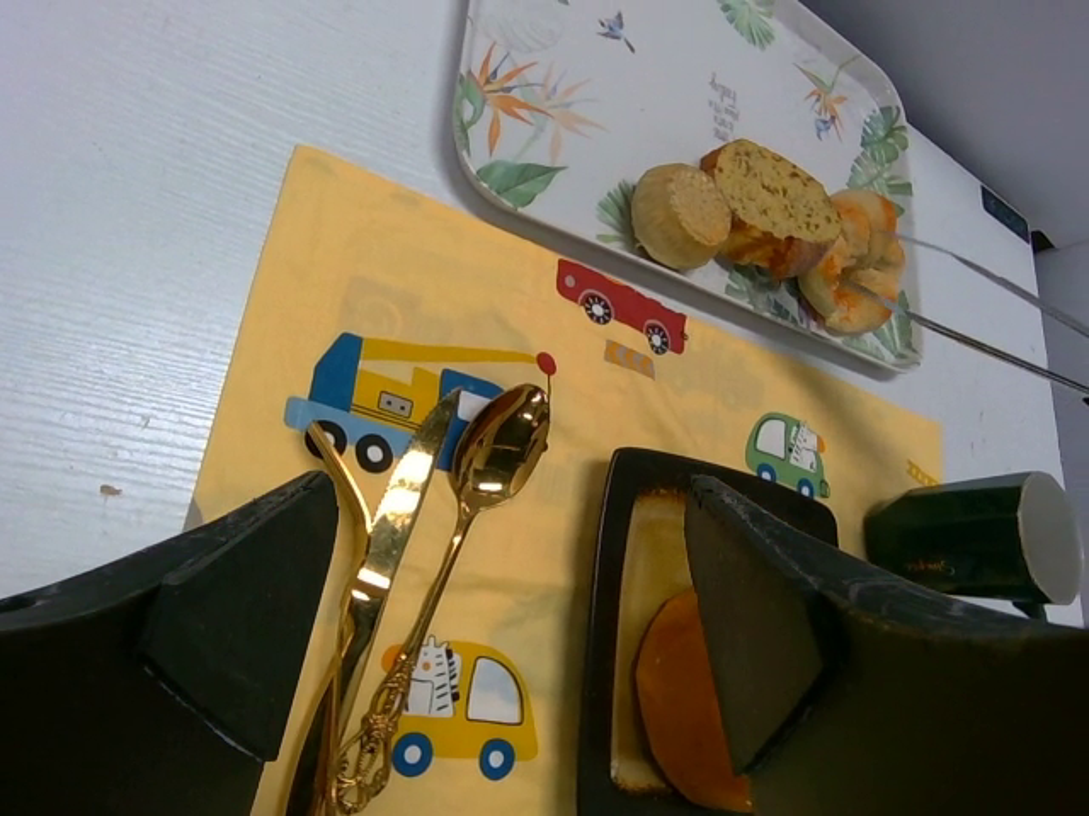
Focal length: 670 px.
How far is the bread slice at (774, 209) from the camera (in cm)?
46.2
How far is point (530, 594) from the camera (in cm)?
34.2
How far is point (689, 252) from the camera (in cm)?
40.9
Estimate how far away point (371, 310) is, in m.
0.33
